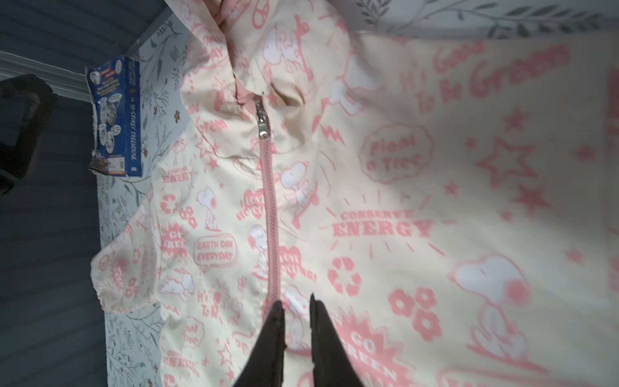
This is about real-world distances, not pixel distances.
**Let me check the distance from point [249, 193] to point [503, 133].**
20.2 centimeters

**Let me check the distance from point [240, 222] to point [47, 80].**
62.8 centimeters

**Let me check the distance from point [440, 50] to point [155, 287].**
45.1 centimeters

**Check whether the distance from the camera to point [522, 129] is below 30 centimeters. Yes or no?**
yes

